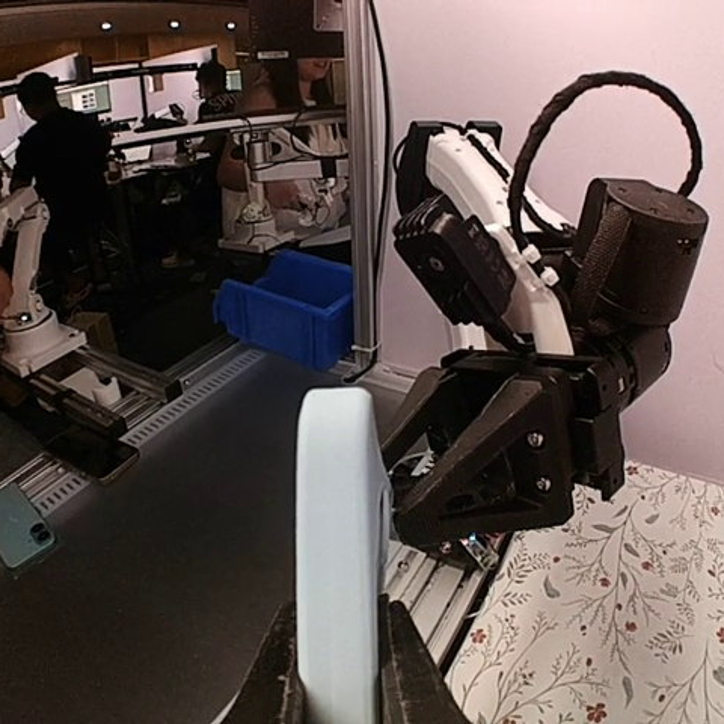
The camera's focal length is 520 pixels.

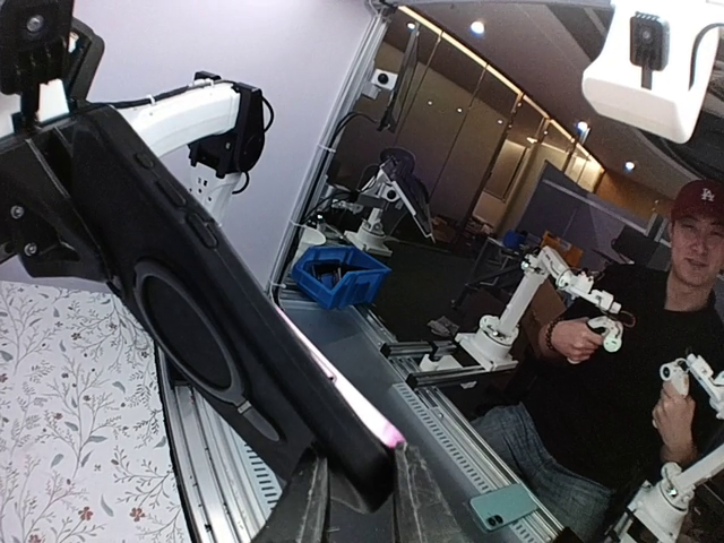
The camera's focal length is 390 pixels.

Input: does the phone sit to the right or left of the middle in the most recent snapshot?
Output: right
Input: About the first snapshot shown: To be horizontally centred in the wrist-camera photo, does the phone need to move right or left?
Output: right
